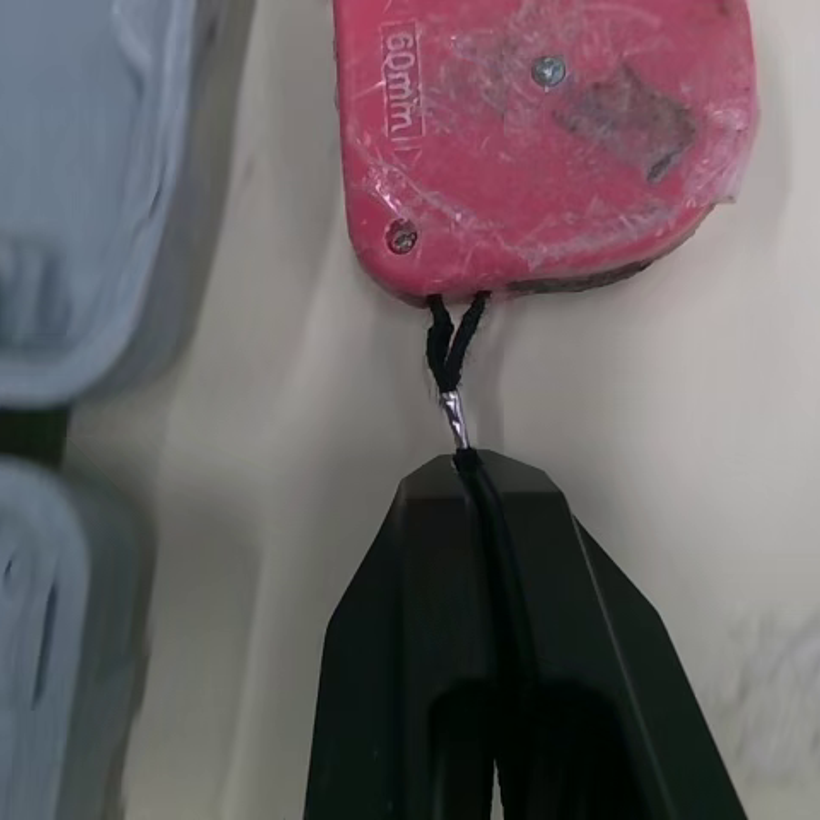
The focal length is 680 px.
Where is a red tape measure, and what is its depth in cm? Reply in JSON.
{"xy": [540, 139], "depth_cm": 9.0}
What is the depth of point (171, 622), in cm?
10.4
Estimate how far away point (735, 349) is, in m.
0.097
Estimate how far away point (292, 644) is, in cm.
10.1
